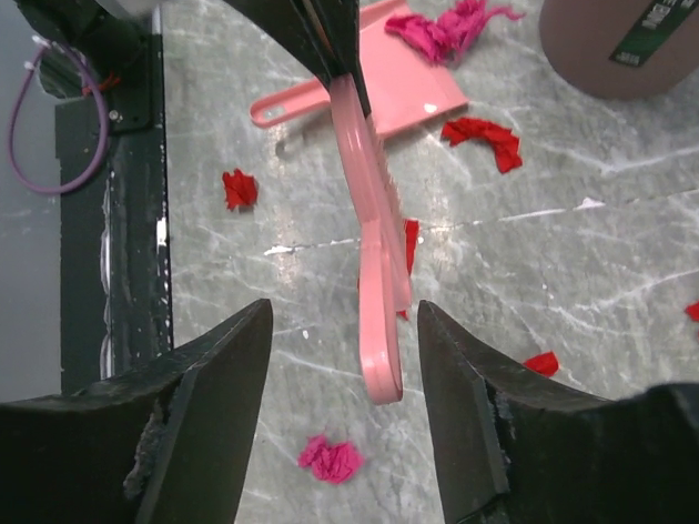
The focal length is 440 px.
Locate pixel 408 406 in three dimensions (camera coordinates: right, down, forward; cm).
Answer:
(5.4, 13.1, 39.6)

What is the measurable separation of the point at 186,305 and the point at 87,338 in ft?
0.355

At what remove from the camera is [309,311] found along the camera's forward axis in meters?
0.422

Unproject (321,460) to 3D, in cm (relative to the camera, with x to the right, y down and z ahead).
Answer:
(-2.5, 17.3, 38.1)

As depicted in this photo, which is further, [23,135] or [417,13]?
[23,135]

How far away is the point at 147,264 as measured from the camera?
1.481 ft

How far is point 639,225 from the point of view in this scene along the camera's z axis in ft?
1.294

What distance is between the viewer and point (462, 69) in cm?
44.3

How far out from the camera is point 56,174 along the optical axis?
48.0cm

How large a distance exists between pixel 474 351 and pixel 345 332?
323 millimetres

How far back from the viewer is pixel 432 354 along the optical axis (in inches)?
4.67

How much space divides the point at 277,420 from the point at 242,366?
32.1 centimetres

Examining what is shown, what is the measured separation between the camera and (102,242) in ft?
1.503

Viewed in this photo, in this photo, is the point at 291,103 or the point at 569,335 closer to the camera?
the point at 569,335

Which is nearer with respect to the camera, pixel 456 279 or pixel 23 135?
pixel 456 279

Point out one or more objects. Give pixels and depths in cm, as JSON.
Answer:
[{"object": "dark green label", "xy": [647, 34], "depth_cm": 32.3}, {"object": "brown bucket", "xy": [583, 50], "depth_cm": 37.8}]

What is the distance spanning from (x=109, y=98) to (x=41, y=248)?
7.04 inches

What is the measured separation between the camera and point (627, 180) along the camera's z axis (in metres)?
0.403
